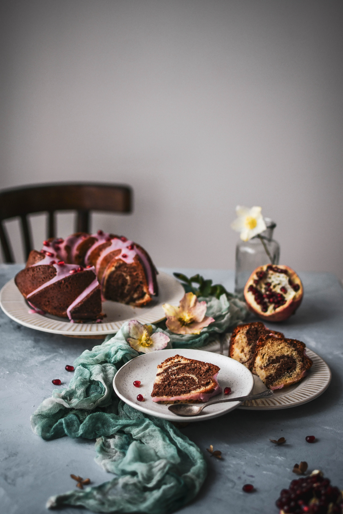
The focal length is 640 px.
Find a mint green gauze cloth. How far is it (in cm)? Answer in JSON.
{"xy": [120, 440], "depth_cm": 75.2}
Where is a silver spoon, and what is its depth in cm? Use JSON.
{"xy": [200, 406], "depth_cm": 75.9}
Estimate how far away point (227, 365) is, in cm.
84.8
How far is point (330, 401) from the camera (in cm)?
83.8
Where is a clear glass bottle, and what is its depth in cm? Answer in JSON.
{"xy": [255, 256], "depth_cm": 115.6}
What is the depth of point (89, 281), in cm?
105.1
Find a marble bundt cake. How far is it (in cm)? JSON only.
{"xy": [87, 274], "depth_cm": 105.0}
